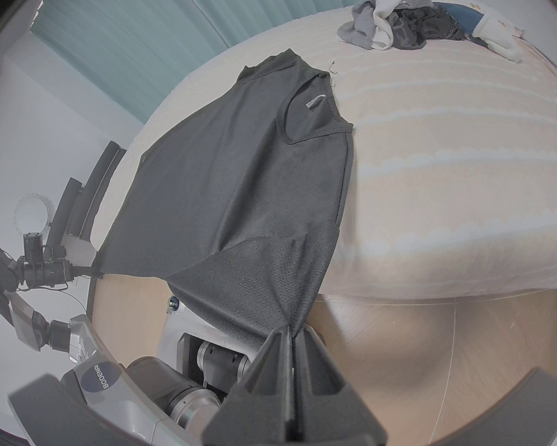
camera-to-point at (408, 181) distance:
14cm.
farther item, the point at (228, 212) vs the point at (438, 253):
The point at (228, 212).
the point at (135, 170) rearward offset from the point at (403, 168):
39cm.
